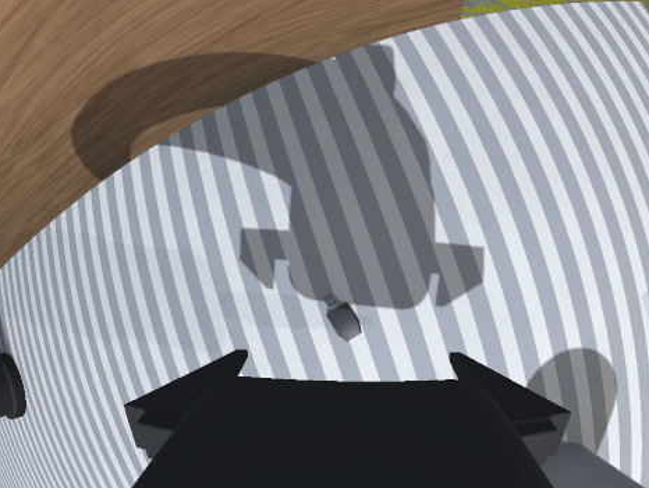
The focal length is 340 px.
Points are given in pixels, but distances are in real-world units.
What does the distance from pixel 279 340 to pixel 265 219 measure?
0.268ft

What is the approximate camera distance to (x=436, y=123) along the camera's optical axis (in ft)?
0.689

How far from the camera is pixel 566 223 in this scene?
0.185 metres

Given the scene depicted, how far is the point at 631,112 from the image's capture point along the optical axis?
176 mm

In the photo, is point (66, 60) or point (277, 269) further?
point (66, 60)

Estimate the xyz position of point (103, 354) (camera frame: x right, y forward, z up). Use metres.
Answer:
(-0.202, 0.256, -0.097)

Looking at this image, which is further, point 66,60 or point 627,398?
point 66,60

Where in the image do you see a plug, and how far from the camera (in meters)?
(343, 318), 0.207 meters

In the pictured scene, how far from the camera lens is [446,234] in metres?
0.203

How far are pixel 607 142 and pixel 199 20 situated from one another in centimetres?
59.0

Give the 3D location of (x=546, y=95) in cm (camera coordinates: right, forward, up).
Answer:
(15.6, 19.4, 10.9)

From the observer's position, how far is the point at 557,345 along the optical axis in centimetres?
17.9

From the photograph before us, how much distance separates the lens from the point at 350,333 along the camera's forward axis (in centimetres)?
20.5

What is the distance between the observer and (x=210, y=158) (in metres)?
0.245

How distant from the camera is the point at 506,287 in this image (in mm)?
191

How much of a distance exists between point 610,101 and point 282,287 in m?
0.284

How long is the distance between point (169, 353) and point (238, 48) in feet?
1.879
